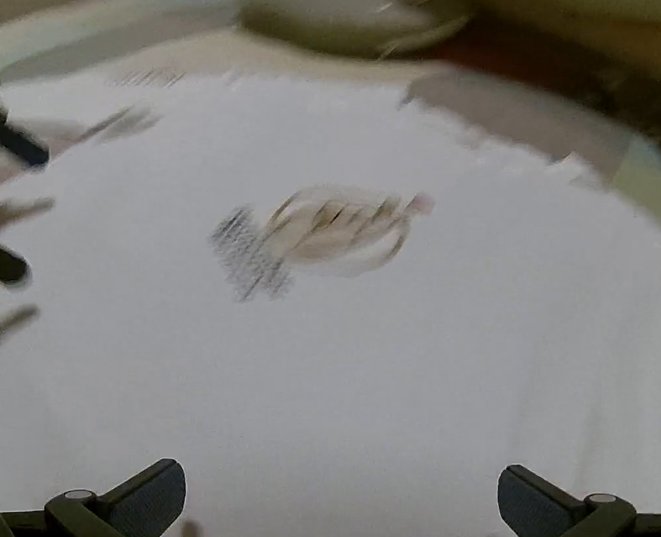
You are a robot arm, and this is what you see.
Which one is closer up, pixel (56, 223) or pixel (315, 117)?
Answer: Pixel (56, 223).
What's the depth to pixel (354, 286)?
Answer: ~9.4 inches.
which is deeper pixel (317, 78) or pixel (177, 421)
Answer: Pixel (317, 78).
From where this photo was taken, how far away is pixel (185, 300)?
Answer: ~8.8 inches.
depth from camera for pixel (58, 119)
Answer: ~16.3 inches.
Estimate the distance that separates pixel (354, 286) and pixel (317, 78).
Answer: ~13.9 inches.
